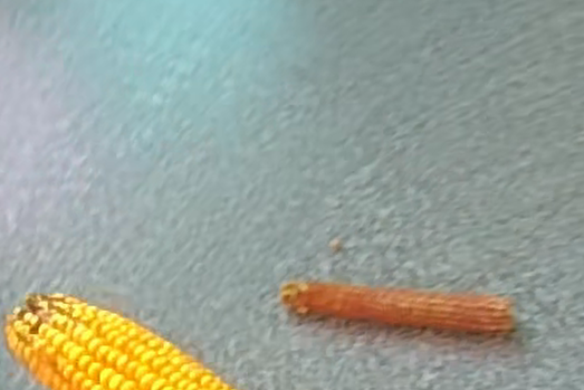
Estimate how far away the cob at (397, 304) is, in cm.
78.6
